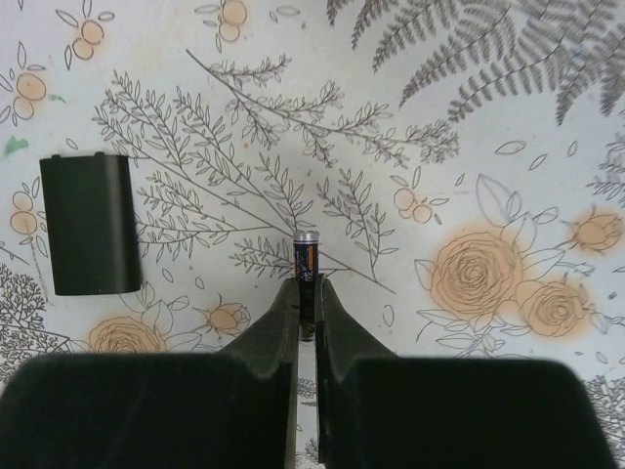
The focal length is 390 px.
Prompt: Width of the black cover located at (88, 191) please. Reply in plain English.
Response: The black cover located at (88, 191) is approximately 1.5 in in width.

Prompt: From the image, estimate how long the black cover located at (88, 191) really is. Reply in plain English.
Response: Taking its longest dimension, the black cover located at (88, 191) measures about 2.4 in.

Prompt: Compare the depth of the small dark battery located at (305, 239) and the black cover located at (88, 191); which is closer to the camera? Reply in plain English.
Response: Of the small dark battery located at (305, 239) and the black cover located at (88, 191), the lower depth value goes to the small dark battery.

